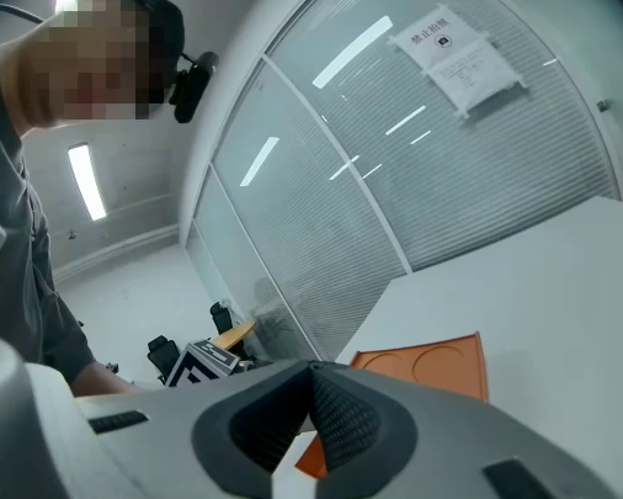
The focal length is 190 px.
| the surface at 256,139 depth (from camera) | 1.23 m |
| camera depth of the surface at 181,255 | 3.19 m |
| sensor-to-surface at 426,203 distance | 0.74 m |
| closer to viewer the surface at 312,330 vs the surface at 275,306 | the surface at 312,330 |
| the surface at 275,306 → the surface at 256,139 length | 1.46 m |
